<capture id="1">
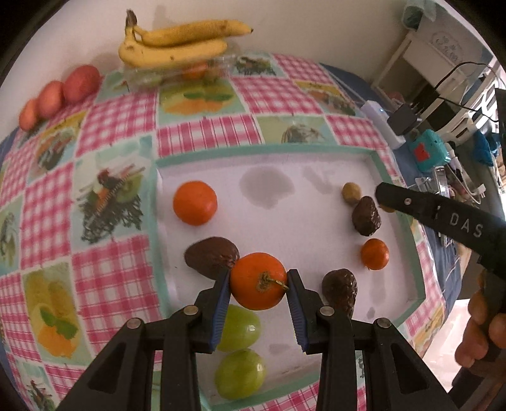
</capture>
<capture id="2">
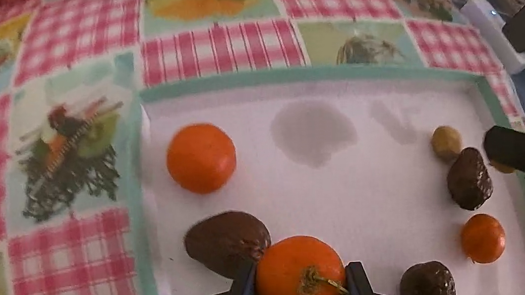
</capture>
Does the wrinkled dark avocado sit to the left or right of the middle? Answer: right
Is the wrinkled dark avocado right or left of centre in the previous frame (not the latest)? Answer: right
